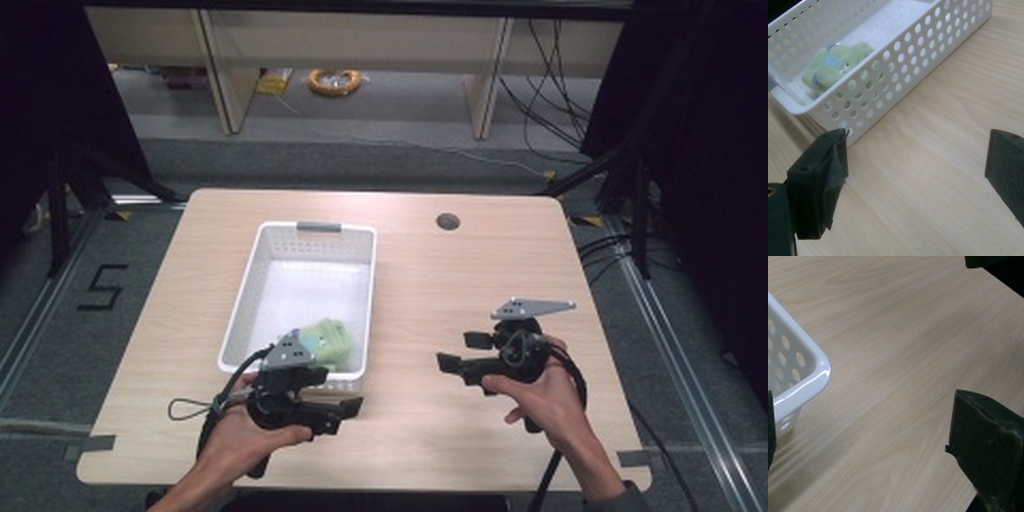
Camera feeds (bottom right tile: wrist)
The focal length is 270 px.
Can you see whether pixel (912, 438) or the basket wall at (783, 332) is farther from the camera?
Pixel (912, 438), I'd say.
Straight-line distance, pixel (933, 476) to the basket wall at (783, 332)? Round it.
Approximately 16 centimetres.
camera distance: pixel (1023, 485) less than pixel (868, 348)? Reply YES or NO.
YES
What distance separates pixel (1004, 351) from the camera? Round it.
Depth: 37 centimetres.
